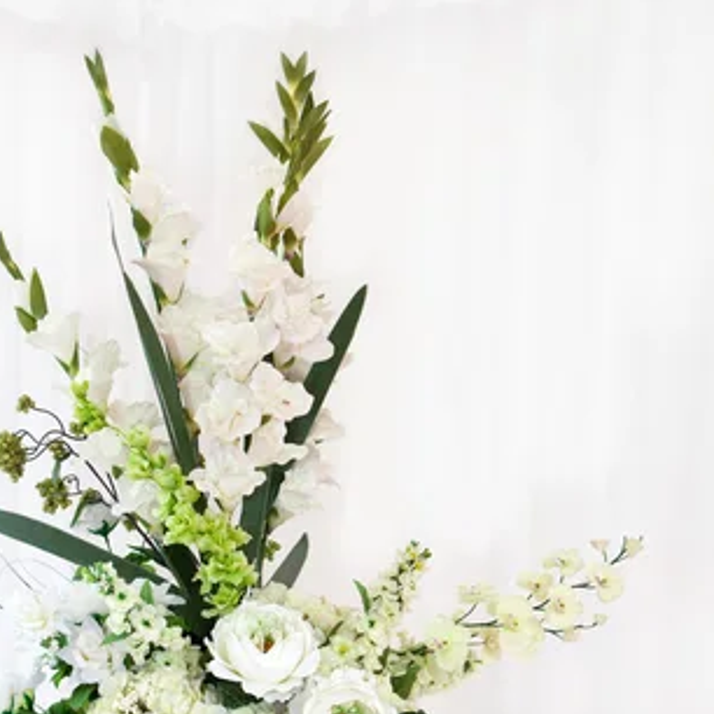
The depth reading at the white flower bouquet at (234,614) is 2.02 metres.
